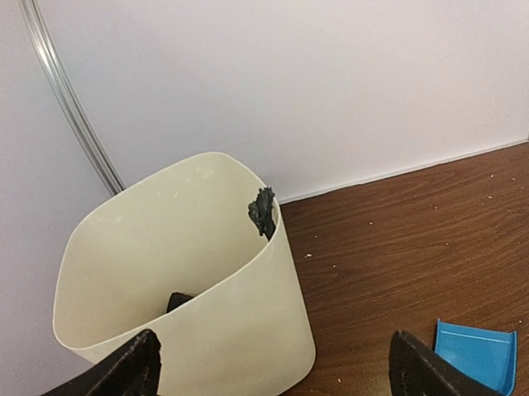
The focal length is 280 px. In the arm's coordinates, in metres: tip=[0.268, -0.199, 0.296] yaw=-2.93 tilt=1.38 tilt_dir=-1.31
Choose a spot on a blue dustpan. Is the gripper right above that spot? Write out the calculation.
Blue dustpan: at (482, 354)
Spot straight below the gripper: below the picture
Gap right in the picture ≈ 0.223 m
Gap up in the picture ≈ 0.056 m
Picture right, in the arm's axes = (cos(yaw), sin(yaw)) = (cos(-2.93), sin(-2.93)) = (-0.978, -0.210)
Picture up, in the arm's axes = (-sin(yaw), cos(yaw)) = (0.210, -0.978)
Move = gap right * picture right + gap up * picture up = 0.223 * (-0.978, -0.210) + 0.056 * (0.210, -0.978) = (-0.206, -0.102) m
Target = tip + move = (0.268, -0.199) + (-0.206, -0.102) = (0.062, -0.301) m
Length of the move = sqrt((-0.206)^2 + (-0.102)^2) = 0.230 m
Lined up (within 0.02 m)? 0.230 >= 0.02, so no
